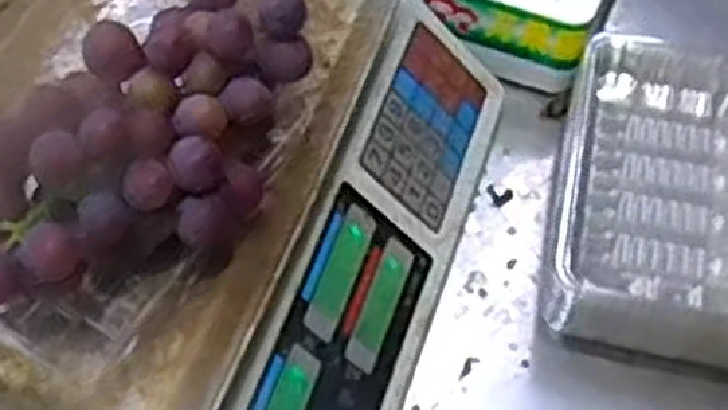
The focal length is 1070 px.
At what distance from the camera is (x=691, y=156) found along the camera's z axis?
25.22 inches

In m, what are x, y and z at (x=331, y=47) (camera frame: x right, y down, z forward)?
(-0.018, -0.087, 0.591)

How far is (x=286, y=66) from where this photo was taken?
51.3 cm

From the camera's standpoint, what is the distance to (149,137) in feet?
1.529

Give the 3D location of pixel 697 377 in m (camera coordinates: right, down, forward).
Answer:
(0.188, 0.097, 0.609)

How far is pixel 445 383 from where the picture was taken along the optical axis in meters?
0.599

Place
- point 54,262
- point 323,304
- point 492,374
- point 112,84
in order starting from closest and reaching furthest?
point 54,262, point 112,84, point 323,304, point 492,374

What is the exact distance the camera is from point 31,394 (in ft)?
1.567

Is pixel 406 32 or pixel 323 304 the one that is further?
pixel 406 32

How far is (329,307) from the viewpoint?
0.551 metres

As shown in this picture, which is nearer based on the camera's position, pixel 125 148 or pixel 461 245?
pixel 125 148

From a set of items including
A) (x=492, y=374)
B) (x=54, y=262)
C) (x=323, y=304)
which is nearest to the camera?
(x=54, y=262)

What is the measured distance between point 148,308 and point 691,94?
0.365 metres

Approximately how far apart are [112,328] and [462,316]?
21.7 centimetres

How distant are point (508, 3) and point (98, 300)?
0.336m

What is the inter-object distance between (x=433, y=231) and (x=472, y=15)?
0.150 m

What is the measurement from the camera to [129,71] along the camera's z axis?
1.600 ft

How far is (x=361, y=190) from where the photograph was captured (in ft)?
1.914

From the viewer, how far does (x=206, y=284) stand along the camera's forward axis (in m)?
0.511

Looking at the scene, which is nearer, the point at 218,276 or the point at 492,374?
the point at 218,276

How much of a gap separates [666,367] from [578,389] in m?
0.053

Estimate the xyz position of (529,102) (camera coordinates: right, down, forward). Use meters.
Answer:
(0.109, -0.067, 0.707)
